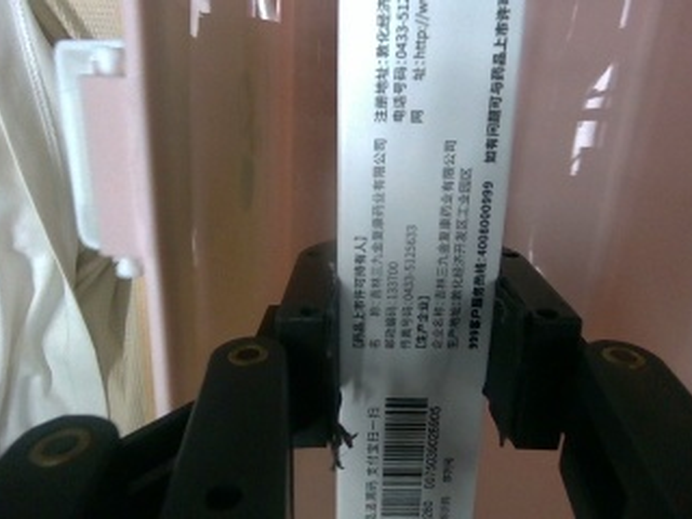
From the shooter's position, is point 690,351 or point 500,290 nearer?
point 500,290

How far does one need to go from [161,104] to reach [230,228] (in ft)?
0.166

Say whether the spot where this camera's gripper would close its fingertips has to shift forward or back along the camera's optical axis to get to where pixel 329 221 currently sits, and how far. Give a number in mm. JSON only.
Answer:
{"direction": "forward", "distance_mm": 99}

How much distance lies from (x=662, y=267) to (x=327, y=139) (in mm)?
164

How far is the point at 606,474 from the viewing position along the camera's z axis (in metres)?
0.061

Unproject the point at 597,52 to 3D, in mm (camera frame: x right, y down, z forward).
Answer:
(101, -83, 185)

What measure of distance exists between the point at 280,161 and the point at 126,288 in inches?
5.73

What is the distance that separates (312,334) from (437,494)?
0.052 meters

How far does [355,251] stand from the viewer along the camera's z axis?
0.084m

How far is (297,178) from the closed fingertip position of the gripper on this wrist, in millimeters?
108

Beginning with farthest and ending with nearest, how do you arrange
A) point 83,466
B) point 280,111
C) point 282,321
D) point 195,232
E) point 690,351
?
1. point 690,351
2. point 280,111
3. point 195,232
4. point 282,321
5. point 83,466

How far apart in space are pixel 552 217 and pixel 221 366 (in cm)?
18.1

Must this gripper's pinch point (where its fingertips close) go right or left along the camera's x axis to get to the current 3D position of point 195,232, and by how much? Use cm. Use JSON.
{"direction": "left", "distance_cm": 4.6}

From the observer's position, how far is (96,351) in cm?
27.5

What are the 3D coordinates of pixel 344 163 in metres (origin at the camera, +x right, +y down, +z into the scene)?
(0.000, -0.016, 0.080)

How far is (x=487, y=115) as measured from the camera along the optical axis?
77mm

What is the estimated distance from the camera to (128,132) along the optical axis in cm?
8.4

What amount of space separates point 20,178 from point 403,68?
0.219 meters

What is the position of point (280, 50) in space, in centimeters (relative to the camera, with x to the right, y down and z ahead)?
(-2.6, -8.3, 18.7)

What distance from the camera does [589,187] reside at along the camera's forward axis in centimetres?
20.2

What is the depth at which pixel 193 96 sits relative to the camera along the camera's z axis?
0.335 ft

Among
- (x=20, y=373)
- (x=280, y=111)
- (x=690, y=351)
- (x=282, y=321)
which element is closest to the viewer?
(x=282, y=321)

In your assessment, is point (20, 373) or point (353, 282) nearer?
point (353, 282)

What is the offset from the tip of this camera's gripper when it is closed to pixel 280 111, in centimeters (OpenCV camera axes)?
(-3.9, -6.8, 8.3)

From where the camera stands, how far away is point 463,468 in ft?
0.316

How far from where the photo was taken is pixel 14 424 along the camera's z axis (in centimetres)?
29.7

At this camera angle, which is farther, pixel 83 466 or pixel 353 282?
pixel 353 282
